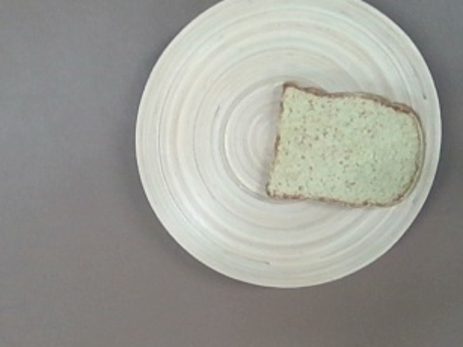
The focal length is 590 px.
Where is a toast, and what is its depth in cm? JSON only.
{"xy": [346, 148], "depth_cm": 58.3}
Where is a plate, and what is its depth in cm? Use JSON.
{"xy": [202, 141], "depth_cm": 61.8}
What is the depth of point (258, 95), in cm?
60.9
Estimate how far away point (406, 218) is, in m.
0.587
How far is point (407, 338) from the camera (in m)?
0.657
